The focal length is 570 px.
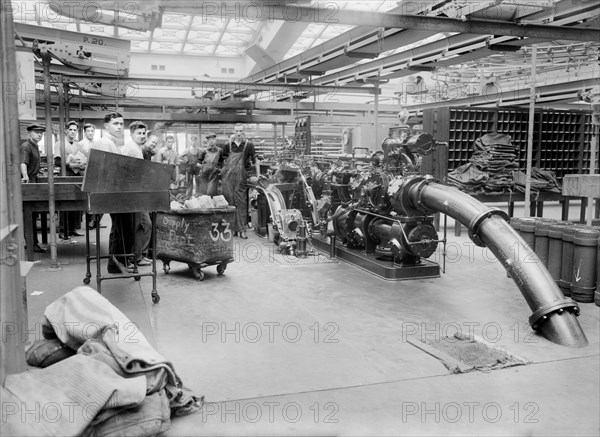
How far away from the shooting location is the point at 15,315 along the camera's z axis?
131 inches

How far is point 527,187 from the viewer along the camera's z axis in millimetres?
7848

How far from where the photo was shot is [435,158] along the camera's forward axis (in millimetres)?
9969

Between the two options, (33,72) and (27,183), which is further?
(27,183)

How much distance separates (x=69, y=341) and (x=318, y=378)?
5.32ft

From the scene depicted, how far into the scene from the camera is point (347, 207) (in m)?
8.10

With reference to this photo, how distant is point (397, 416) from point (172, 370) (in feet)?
4.39

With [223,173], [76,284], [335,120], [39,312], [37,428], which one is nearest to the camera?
[37,428]

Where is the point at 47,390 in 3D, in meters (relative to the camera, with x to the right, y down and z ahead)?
(-1.31, 0.89, 2.97)

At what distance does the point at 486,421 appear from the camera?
332cm

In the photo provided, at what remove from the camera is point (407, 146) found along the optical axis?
23.5 ft

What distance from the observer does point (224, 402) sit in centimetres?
347

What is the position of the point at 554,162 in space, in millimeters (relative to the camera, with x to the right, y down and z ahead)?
(5321, -1171, 11961)

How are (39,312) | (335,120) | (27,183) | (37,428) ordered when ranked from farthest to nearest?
(335,120) > (27,183) > (39,312) > (37,428)

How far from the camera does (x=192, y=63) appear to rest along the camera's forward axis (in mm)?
21609

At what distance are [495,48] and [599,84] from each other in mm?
4753

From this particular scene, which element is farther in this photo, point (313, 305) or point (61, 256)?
point (61, 256)

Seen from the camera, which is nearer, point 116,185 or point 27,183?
point 116,185

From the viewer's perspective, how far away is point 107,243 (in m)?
8.98

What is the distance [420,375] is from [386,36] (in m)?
4.13

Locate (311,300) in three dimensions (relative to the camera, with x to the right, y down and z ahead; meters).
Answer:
(0.12, 0.84, 5.86)

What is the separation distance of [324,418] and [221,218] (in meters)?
3.60

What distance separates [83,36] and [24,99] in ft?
10.1
